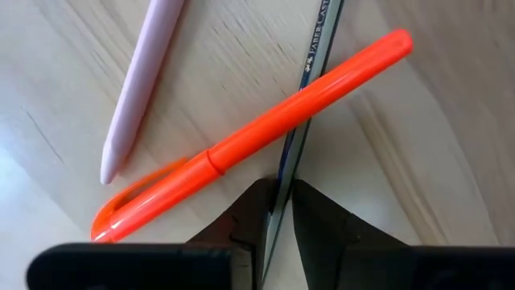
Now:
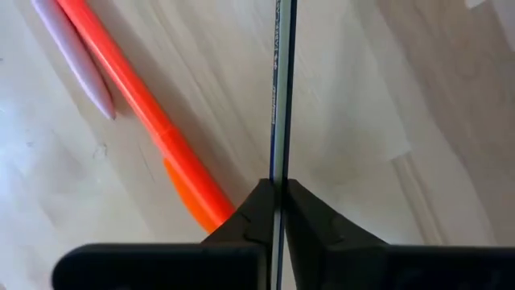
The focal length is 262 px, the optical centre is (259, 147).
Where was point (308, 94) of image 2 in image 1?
[244, 14]
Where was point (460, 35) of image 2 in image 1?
out of view
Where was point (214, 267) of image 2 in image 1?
on the gripper
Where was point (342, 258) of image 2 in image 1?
on the gripper
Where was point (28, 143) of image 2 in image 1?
out of view
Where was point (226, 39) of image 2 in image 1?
out of view
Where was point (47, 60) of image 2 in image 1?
out of view
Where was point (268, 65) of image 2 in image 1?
out of view
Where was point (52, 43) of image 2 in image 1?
out of view
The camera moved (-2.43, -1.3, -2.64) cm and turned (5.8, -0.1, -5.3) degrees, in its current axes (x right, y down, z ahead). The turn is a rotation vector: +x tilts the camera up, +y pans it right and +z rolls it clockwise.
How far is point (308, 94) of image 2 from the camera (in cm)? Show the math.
Same point in image 1: (244, 14)
Lens distortion: small
With the camera's turn undone = (244, 14) rotated by (-5.8, 0.1, 5.3) degrees = (256, 45)
Disparity in x = 256 − 308 = -52 px
Pixels from centre = 256 − 259 = -3 px
Depth = (focal length × move right − pixels from centre × move ahead) ÷ disparity = (262 × (-2.43) − (-3) × (-2.64)) ÷ (-52) = (-636.66 − 7.92) ÷ (-52) = -644.58 ÷ (-52) = 12.4 cm
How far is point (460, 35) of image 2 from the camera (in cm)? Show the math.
Same point in image 1: out of view, so can't triangulate
Depth ≈ 11.7 cm
